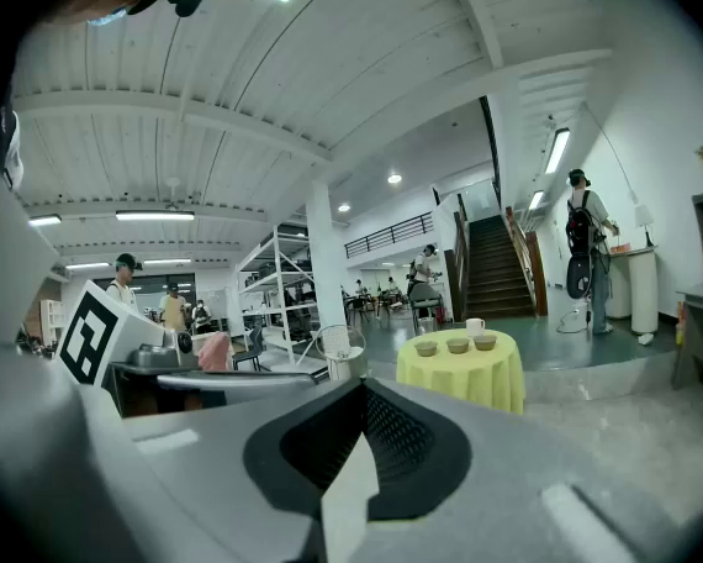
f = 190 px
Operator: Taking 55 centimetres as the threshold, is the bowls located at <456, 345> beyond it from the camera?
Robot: Yes.
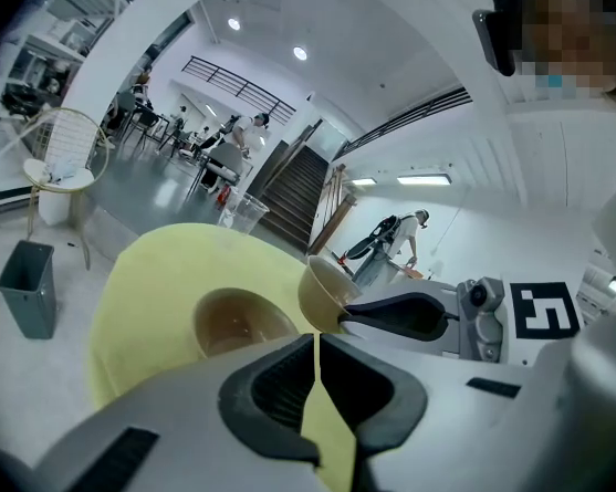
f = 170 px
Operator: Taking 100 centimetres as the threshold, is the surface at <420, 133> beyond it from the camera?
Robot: Yes.
